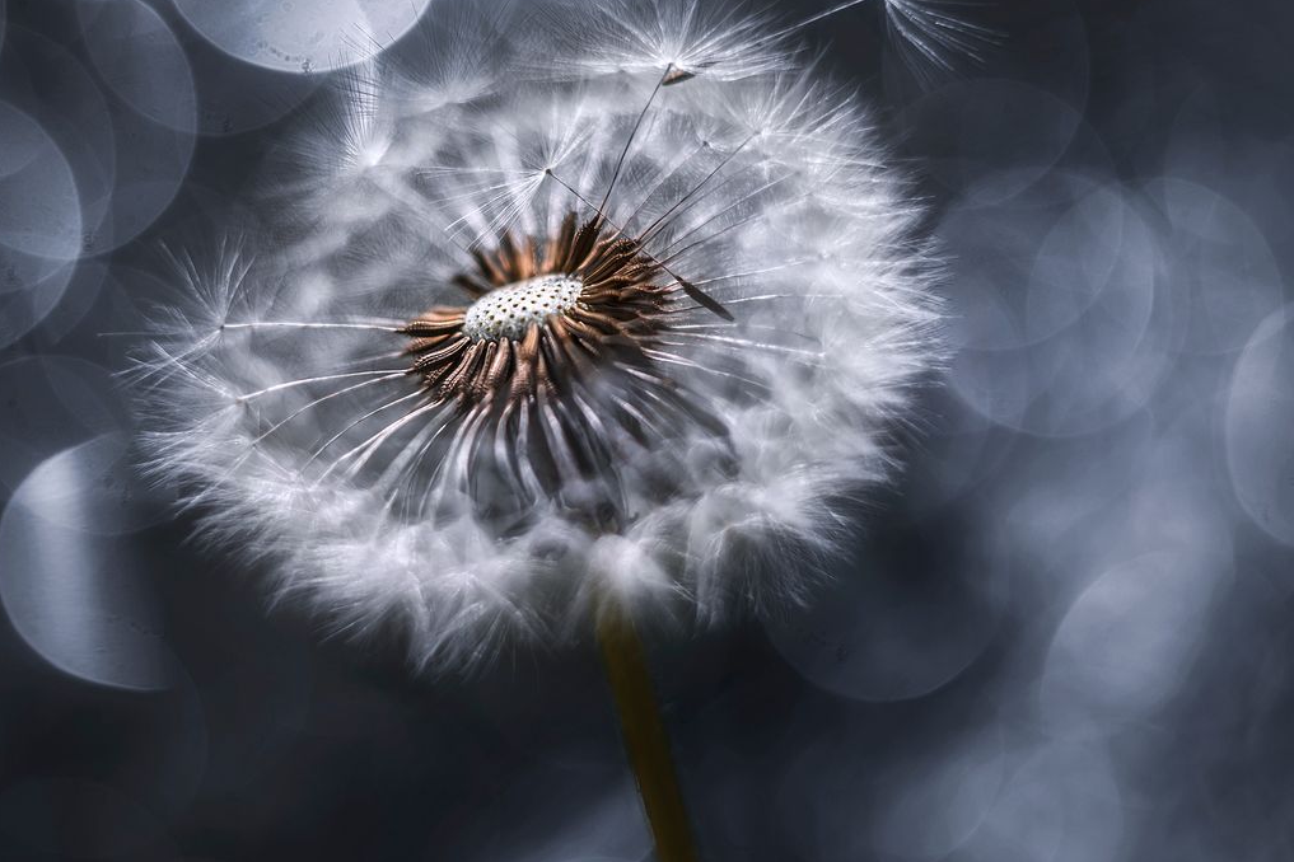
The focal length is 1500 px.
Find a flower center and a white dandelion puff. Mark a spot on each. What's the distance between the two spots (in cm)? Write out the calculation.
Flower center: pixel (521, 307), depth ≈ 8.4 cm
White dandelion puff: pixel (555, 356), depth ≈ 8.1 cm
Difference across the image ≈ 0.3 cm
Depth difference = 8.4 - 8.1 = 0.3 cm
Straight-line distance = sqrt(difference across the image^2 + depth difference^2) = sqrt(0.3^2 + 0.3^2) = 0.4 cm
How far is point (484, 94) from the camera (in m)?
0.10
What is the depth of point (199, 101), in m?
0.12
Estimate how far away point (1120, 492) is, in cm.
11.3
